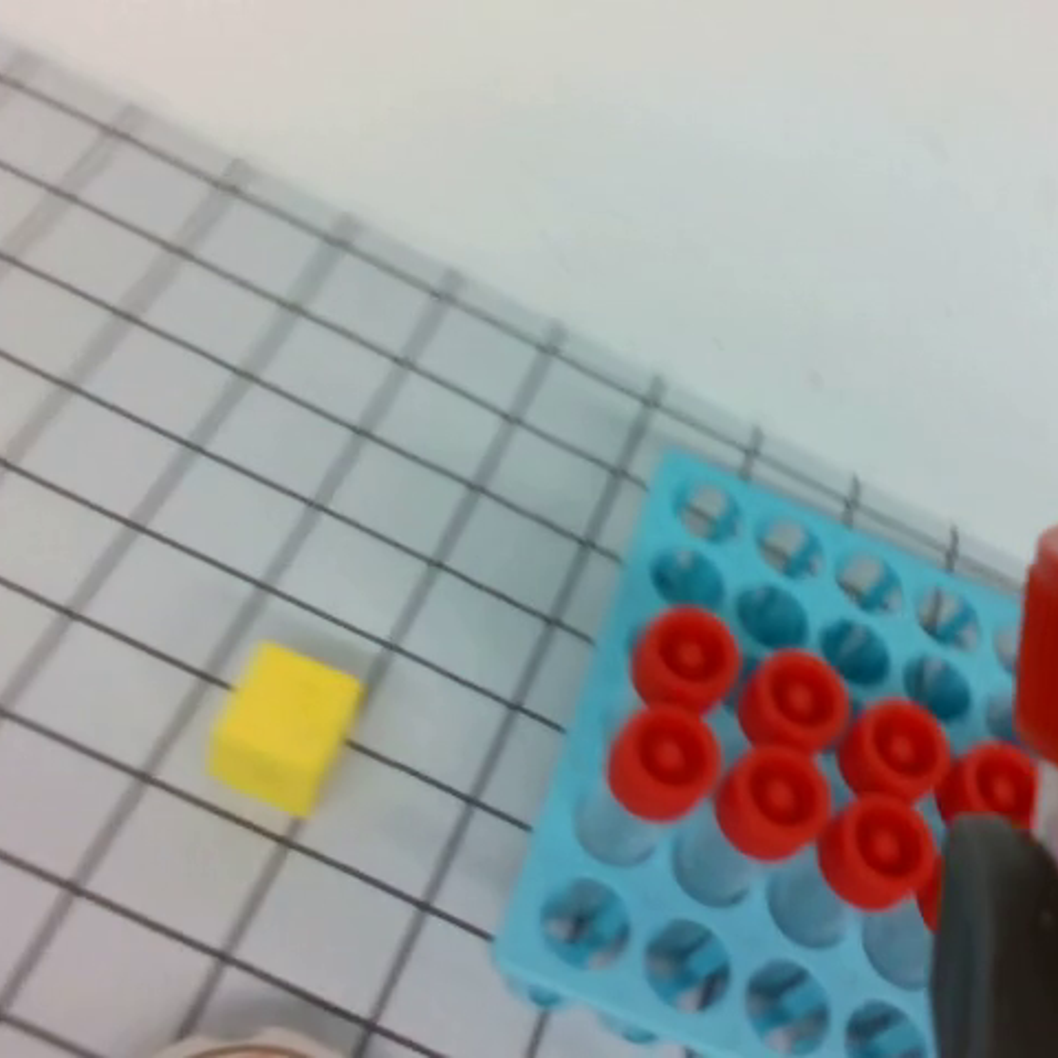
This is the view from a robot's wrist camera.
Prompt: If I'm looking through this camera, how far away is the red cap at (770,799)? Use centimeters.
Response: 37.6 cm

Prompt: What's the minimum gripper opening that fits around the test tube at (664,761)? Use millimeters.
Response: 25 mm

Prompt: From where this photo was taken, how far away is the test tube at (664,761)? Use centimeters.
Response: 37.1 cm

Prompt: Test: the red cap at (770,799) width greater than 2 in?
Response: no

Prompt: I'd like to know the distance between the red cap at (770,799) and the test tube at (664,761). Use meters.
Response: 0.032 m

